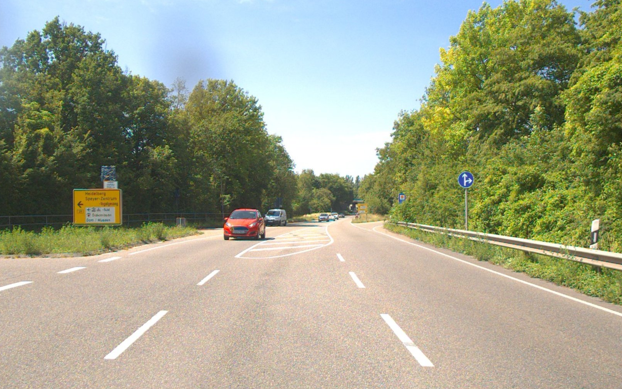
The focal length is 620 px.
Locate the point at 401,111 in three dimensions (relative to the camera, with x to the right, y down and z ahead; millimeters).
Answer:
(8263, -7259, 57023)

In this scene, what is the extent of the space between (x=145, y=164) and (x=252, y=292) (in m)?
44.3

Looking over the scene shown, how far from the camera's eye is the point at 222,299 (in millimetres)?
10126

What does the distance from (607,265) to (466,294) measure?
2.61 metres

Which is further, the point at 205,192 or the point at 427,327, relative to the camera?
the point at 205,192

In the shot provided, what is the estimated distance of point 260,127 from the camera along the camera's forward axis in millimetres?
70741

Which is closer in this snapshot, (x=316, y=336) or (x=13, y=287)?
(x=316, y=336)

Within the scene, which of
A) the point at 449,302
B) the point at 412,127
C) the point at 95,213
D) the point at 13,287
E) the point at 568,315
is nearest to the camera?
the point at 568,315

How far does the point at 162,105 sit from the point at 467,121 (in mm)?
32660

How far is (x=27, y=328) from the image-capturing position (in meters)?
7.62

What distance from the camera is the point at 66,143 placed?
4087 centimetres

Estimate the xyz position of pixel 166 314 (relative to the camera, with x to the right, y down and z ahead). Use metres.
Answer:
(-2.02, 1.60, 8.63)

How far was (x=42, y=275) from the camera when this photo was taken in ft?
43.8

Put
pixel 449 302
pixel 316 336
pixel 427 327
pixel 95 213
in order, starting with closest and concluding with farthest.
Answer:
pixel 316 336 < pixel 427 327 < pixel 449 302 < pixel 95 213

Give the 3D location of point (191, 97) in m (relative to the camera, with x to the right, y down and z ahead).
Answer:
(-13.77, -10.69, 71.59)

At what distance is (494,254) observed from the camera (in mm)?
18472

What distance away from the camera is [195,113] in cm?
7042

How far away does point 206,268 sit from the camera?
15.2 meters

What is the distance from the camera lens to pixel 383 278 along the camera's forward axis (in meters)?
13.4

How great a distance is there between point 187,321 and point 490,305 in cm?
473

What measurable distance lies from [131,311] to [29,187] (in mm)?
33191

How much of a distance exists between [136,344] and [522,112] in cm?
2652

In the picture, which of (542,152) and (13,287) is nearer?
(13,287)
